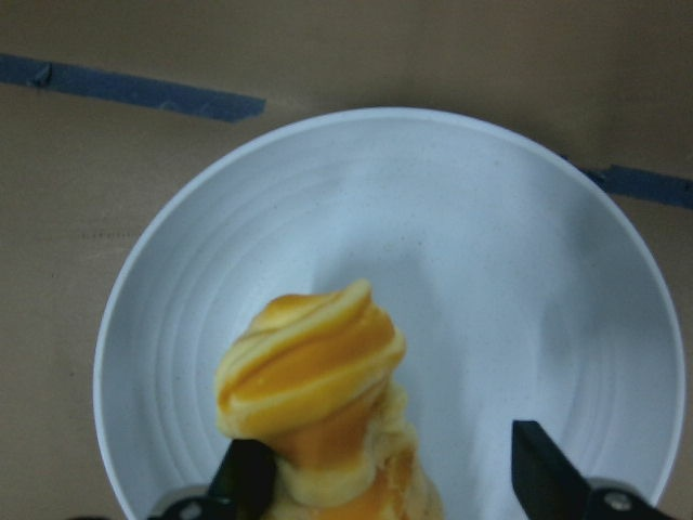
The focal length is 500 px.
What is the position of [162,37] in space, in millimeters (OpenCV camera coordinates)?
(-66, -79, 178)

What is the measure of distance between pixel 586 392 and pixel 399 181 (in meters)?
0.109

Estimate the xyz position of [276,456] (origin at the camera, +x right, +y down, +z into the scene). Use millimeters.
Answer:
(-18, 49, 126)

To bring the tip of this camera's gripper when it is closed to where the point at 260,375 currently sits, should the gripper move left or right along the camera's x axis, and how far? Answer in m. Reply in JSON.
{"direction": "left", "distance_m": 0.032}

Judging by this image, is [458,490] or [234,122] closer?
[234,122]

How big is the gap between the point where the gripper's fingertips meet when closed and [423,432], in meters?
0.045

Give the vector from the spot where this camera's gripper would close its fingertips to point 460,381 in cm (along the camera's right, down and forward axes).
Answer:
(3.2, -1.0, 3.6)

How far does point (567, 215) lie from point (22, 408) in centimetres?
22.2

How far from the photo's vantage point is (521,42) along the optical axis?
175mm

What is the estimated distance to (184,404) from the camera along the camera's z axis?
7.62 inches

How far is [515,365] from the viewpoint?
194 mm

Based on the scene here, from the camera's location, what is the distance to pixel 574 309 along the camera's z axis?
0.188 meters

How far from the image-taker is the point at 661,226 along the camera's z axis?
0.184 m

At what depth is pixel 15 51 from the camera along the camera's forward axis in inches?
7.09

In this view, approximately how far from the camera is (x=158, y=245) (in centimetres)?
16.4

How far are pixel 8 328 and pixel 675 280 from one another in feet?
0.845

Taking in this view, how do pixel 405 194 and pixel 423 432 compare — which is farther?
pixel 423 432

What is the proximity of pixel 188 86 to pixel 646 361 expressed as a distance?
0.186 metres

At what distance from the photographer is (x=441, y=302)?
19.0cm

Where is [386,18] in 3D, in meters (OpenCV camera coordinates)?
(0.013, -0.084, 0.175)

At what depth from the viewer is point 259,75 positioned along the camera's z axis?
180mm

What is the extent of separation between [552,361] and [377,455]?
9.9cm

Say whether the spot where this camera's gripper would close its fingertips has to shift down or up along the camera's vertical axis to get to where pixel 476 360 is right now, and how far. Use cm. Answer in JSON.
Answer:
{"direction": "up", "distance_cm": 1.9}

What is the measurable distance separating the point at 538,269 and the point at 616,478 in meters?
0.080

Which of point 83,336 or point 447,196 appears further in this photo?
point 83,336
